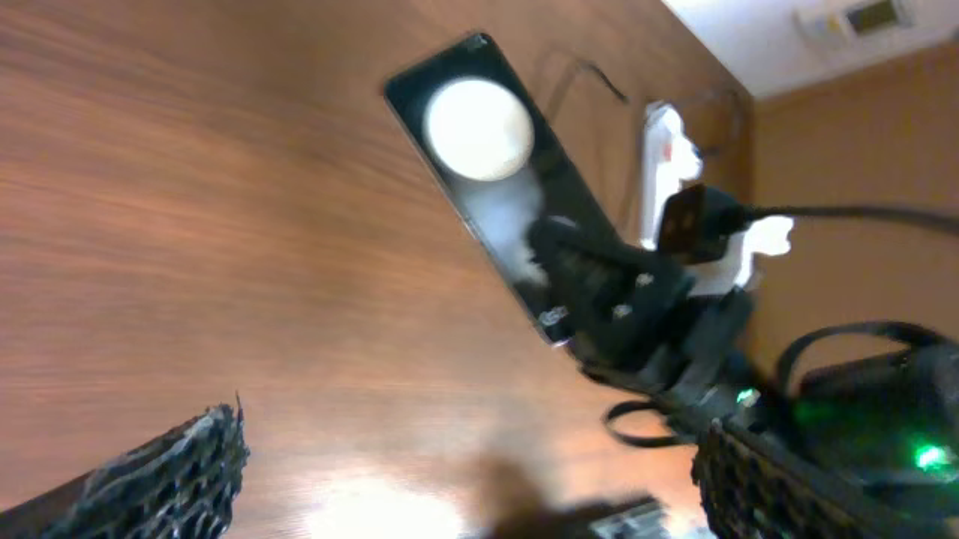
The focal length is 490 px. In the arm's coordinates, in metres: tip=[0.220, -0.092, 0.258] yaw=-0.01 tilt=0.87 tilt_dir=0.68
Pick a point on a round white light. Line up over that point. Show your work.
Round white light: pixel (477, 122)
Spot straight below the gripper: (177, 341)
Gap right in the image ≈ 0.100 m
Gap up in the image ≈ 0.119 m
Image right, in the arm's axes = (cos(yaw), sin(yaw)) = (cos(-0.01), sin(-0.01)) = (1.000, -0.010)
Image up, in the arm's axes = (-sin(yaw), cos(yaw)) = (0.010, 1.000)
Move = gap right × image right + gap up × image up = 0.100 × (1.000, -0.010) + 0.119 × (0.010, 1.000) = (0.101, 0.118) m
New position = tip + move = (0.220, -0.092) + (0.101, 0.118) = (0.321, 0.026) m
Length of the move = √(0.101² + 0.118²) = 0.155 m
Lined up already (within 0.02 m)? 0.155 ≥ 0.02, so no
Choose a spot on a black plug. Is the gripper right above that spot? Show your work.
Black plug: pixel (705, 216)
Spot straight below the gripper: (177, 341)
Gap right in the image ≈ 0.212 m
Gap up in the image ≈ 0.075 m
Image right, in the arm's axes = (cos(yaw), sin(yaw)) = (cos(-0.01), sin(-0.01)) = (1.000, -0.010)
Image up, in the arm's axes = (-sin(yaw), cos(yaw)) = (0.010, 1.000)
Move = gap right × image right + gap up × image up = 0.212 × (1.000, -0.010) + 0.075 × (0.010, 1.000) = (0.213, 0.073) m
New position = tip + move = (0.220, -0.092) + (0.213, 0.073) = (0.433, -0.019) m
Length of the move = √(0.213² + 0.073²) = 0.225 m
Lined up (within 0.02 m)? 0.225 ≥ 0.02, so no
